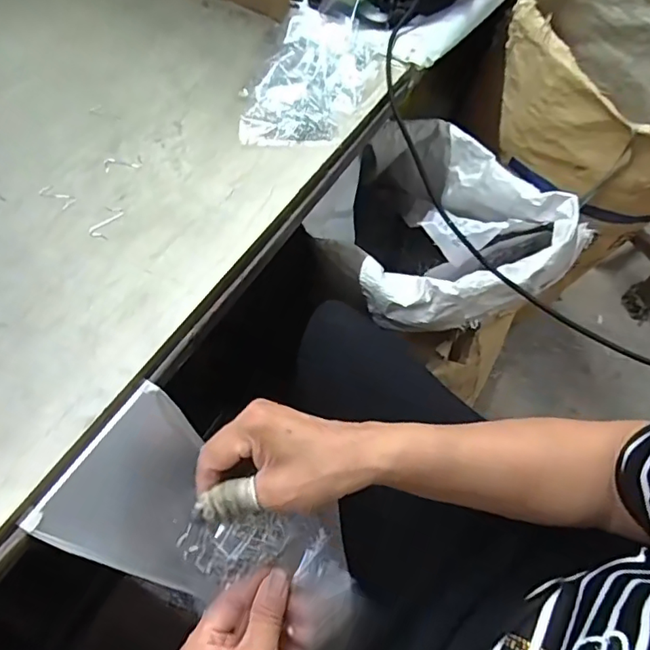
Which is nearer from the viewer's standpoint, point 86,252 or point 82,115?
point 86,252

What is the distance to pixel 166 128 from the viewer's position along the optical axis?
515 mm

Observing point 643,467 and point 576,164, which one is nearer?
point 643,467

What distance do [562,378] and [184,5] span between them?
1.14 m

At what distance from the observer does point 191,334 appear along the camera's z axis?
400mm

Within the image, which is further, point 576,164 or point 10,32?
point 576,164

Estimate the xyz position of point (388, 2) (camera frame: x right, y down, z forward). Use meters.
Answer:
(0.078, -0.396, 0.635)

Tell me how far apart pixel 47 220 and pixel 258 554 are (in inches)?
12.85

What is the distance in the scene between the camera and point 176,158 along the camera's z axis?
489 mm

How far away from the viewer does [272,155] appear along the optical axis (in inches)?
19.59

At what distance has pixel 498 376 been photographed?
1.24 metres

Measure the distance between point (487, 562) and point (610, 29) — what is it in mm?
935

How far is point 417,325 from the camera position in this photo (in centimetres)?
61.1

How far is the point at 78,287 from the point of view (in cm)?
40.7

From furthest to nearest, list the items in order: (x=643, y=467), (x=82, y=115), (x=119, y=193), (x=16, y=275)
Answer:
1. (x=82, y=115)
2. (x=119, y=193)
3. (x=16, y=275)
4. (x=643, y=467)

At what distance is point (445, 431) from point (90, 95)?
47.6cm

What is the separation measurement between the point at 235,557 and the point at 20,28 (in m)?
0.62

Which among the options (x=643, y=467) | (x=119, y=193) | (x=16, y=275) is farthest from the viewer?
(x=119, y=193)

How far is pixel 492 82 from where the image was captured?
0.90m

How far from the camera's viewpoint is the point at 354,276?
0.62 meters

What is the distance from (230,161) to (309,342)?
0.19m

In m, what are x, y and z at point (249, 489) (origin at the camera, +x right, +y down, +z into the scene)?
(-0.047, 0.102, 0.329)

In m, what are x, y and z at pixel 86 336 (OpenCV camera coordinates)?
(-0.179, 0.008, 0.385)
